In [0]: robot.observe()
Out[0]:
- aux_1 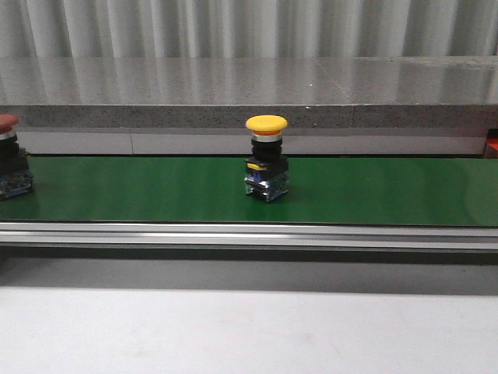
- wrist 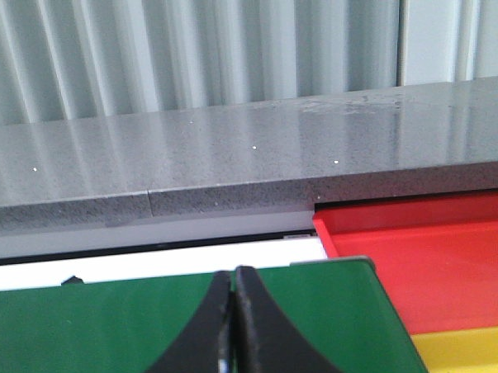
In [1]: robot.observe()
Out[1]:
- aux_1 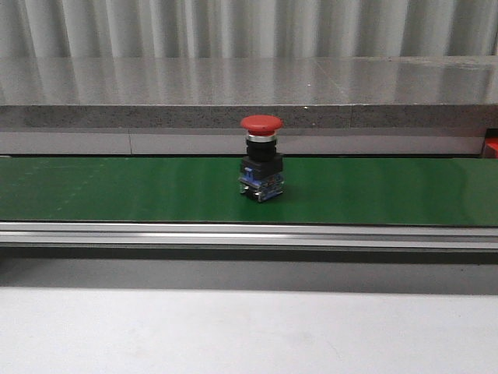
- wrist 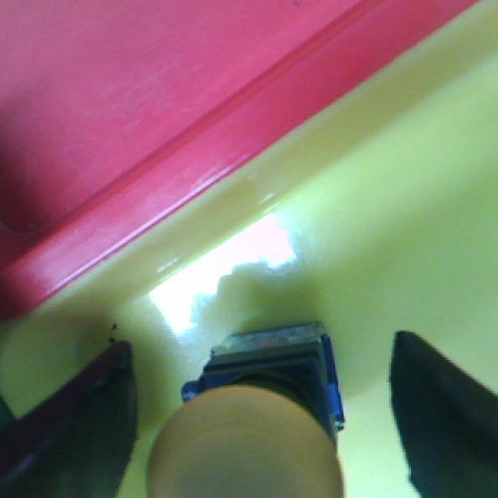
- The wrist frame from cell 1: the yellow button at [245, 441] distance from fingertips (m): 0.031
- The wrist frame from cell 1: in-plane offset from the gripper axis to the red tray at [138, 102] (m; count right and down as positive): -0.039, -0.055
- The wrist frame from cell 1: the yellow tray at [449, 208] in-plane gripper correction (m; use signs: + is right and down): +0.054, -0.027
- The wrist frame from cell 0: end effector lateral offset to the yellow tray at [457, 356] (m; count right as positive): +0.185
